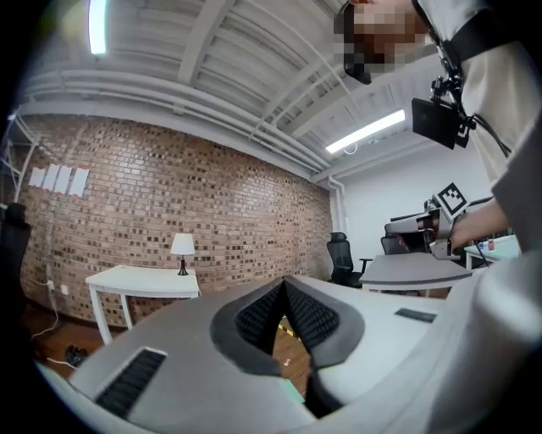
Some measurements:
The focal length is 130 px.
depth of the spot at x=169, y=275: 0.8 m
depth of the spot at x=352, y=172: 2.2 m
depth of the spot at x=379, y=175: 2.2 m
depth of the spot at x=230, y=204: 1.5 m
